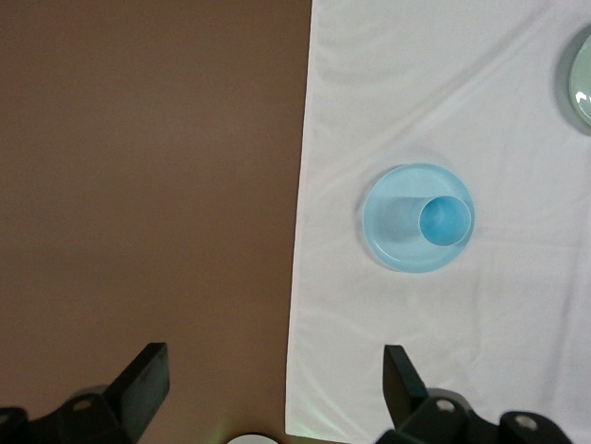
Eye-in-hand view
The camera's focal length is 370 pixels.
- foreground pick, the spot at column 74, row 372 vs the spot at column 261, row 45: The spot at column 261, row 45
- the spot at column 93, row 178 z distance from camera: 0.640 m
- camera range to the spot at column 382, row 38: 0.580 m
